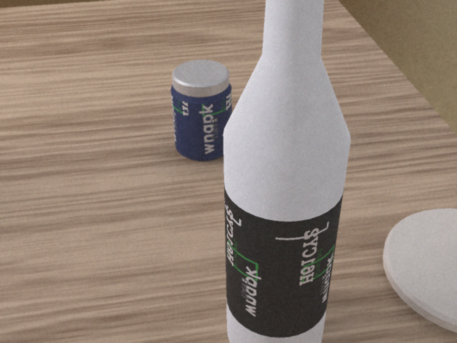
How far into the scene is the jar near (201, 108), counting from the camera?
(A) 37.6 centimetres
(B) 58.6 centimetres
B
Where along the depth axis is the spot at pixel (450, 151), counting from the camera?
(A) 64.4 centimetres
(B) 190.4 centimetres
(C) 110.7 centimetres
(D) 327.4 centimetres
A
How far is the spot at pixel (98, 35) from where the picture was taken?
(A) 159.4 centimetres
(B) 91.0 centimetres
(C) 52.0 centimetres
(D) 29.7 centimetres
B
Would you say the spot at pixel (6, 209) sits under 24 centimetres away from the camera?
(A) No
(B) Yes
A
